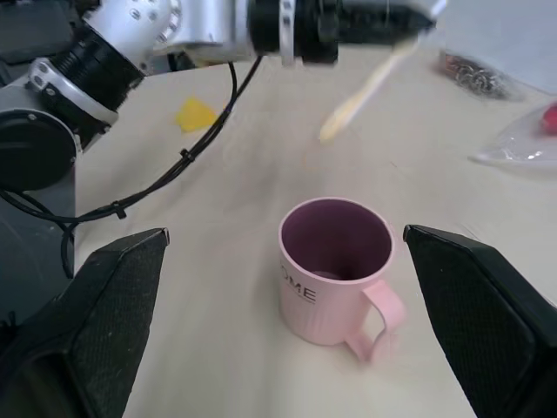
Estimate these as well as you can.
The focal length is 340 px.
<question>So which is further, the point at column 503, row 292 or the point at column 355, row 360?</question>
<answer>The point at column 355, row 360</answer>
<question>I want to know how far the point at column 104, row 373 is from the point at column 501, row 301.</question>
<answer>7.5 centimeters</answer>
<question>From this vantage point, how far off is the point at column 104, row 373?</question>
<answer>6.3 centimeters</answer>
<question>how far away is the point at column 129, row 385 from the camera in this shot</question>
<answer>7.4 centimeters</answer>
